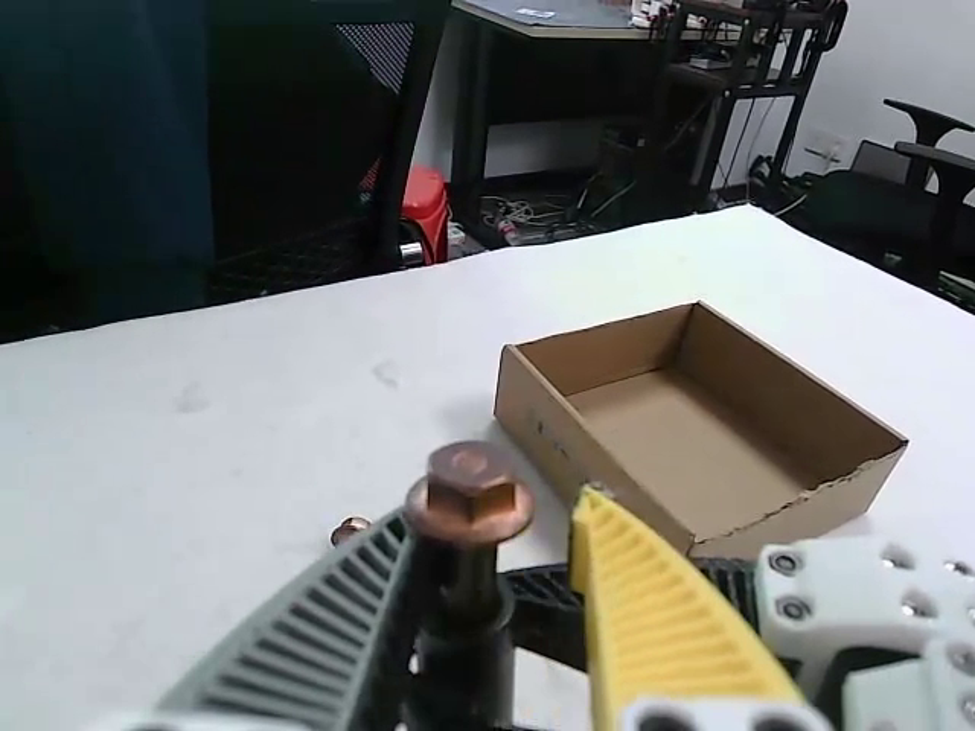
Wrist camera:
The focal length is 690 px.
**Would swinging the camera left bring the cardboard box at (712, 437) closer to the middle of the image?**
no

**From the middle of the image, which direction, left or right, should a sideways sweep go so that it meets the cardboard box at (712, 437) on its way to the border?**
right

